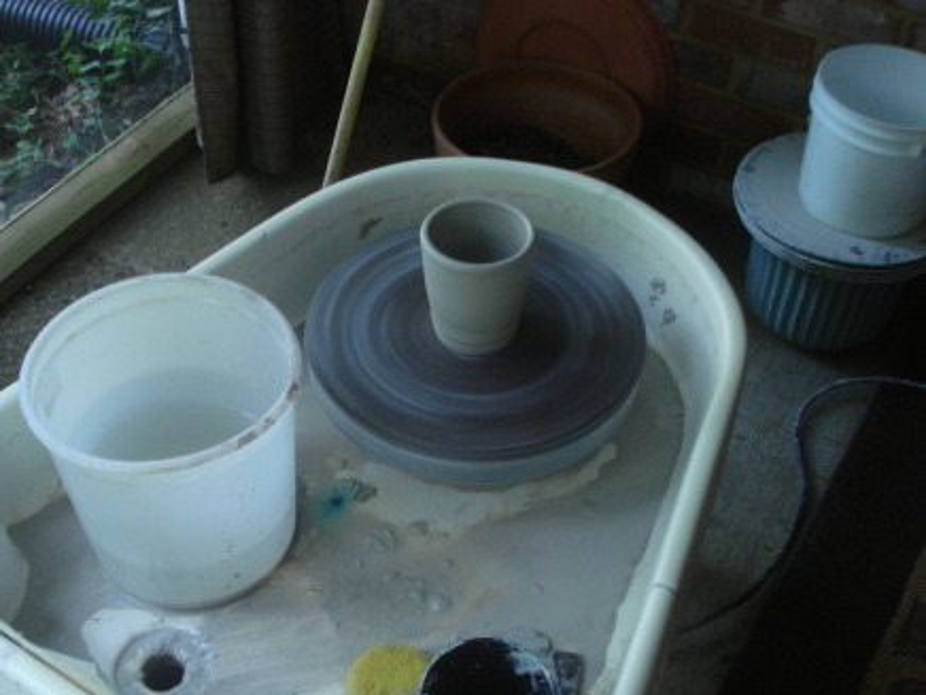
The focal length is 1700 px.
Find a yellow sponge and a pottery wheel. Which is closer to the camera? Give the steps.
Yellow sponge: pixel (387, 689), depth ≈ 138.6 cm
Pottery wheel: pixel (464, 390), depth ≈ 154.3 cm
Depths: 138.6 < 154.3
Answer: yellow sponge
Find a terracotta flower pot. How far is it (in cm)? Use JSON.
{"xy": [540, 117], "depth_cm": 249.7}
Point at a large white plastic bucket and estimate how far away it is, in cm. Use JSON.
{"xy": [173, 432], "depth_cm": 152.7}
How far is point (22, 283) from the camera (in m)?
2.382
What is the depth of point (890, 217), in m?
2.081
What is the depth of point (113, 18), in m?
2.619
